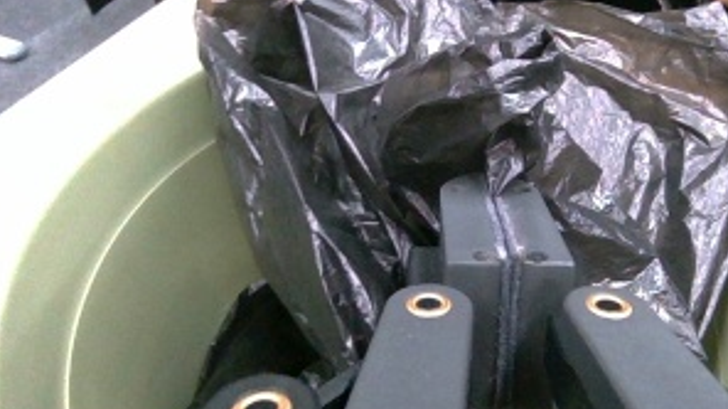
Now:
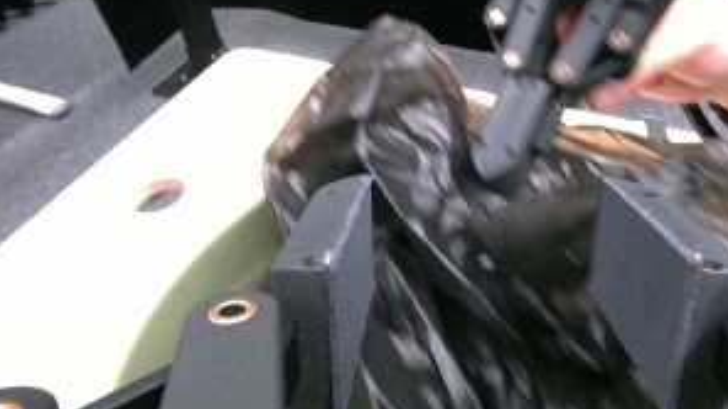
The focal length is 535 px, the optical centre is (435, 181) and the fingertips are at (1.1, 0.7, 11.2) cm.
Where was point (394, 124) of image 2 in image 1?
out of view
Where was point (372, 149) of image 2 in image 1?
out of view
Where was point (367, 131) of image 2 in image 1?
out of view
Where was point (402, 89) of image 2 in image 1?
out of view
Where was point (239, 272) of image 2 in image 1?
[163, 161]
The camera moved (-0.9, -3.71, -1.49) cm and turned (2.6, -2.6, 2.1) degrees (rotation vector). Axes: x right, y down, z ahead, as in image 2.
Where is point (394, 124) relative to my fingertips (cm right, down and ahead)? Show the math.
Same point in image 1: out of view, so can't triangulate
Depth by eye ≈ 18.5 cm
Right of the camera = (x − centre x) × depth / focal length = (394 − 435) × 18.5 / 535 = -1.4 cm
Down from the camera = (y − centre y) × depth / focal length = (124 − 181) × 18.5 / 535 = -2.0 cm
Offset = (right, down, depth) − fingertips = (-1.4, -2.0, 18.5) − (1.1, 0.7, 11.2) = (-2.5, -2.7, 7.3) cm
Between the fingers? no
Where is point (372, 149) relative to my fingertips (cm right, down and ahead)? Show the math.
Same point in image 1: out of view, so can't triangulate
Depth by eye ≈ 18.1 cm
Right of the camera = (x − centre x) × depth / focal length = (372 − 435) × 18.1 / 535 = -2.1 cm
Down from the camera = (y − centre y) × depth / focal length = (149 − 181) × 18.1 / 535 = -1.1 cm
Offset = (right, down, depth) − fingertips = (-2.1, -1.1, 18.1) − (1.1, 0.7, 11.2) = (-3.2, -1.8, 6.9) cm
Between the fingers? no
